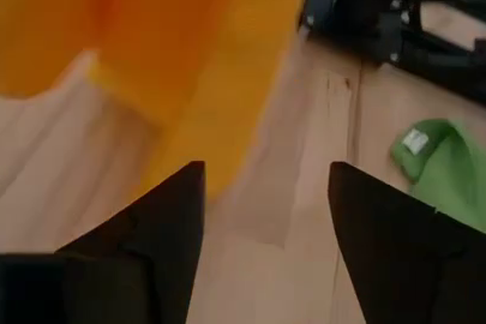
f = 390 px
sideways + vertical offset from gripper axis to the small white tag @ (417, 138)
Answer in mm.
To center the small white tag @ (417, 138) on the tool axis, the gripper moves 172 mm to the right and 102 mm down.

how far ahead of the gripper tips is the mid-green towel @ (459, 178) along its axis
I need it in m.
0.235 m from the fingertips.

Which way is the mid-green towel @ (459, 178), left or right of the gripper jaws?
The mid-green towel @ (459, 178)? right.

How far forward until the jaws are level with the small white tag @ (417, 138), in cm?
About 27.1 cm along the axis.

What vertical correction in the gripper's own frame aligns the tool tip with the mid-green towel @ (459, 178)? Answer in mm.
The up/down offset of the mid-green towel @ (459, 178) from the tool axis, in the end effector's frame, is 128 mm down.

